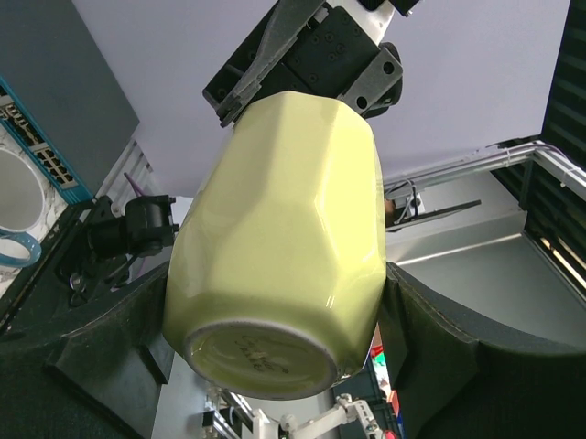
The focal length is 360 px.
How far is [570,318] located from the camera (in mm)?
2551

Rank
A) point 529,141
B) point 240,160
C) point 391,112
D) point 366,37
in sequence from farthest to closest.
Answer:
point 529,141, point 391,112, point 366,37, point 240,160

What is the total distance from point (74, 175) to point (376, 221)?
1.780 feet

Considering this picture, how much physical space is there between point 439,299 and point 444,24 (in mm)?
766

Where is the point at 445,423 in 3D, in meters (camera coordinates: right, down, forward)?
(0.034, 0.046, 0.081)

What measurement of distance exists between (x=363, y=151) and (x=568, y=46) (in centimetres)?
291.4

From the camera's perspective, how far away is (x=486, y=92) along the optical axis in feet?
2.59

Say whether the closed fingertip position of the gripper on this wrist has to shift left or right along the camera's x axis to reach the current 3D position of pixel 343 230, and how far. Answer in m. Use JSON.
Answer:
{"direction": "right", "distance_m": 0.022}

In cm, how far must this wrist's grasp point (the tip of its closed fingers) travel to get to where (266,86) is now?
13.9

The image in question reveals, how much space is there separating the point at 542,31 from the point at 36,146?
93.2 centimetres

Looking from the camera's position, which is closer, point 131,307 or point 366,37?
point 131,307

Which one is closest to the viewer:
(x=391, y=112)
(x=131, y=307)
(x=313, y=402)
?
(x=131, y=307)

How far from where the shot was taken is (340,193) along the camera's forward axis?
0.12 meters

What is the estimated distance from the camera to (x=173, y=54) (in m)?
0.71

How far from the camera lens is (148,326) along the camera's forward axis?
109 mm

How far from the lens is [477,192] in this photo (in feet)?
10.40

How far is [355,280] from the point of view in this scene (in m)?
0.11

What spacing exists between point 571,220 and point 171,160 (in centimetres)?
286.2

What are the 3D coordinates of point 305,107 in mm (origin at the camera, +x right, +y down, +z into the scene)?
(4, -48, 148)

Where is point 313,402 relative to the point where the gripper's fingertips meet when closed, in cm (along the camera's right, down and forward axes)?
(12.0, 115.5, 218.8)

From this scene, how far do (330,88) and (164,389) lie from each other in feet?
2.18

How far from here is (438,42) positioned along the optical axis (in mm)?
714

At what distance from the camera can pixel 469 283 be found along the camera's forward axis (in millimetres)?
2935

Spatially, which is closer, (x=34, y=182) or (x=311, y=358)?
(x=311, y=358)

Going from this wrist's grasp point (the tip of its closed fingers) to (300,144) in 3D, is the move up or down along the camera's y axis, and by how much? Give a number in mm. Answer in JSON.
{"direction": "up", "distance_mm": 47}

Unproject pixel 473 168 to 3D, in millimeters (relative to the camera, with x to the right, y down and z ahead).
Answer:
(444, -138, 891)

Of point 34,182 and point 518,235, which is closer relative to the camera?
point 34,182
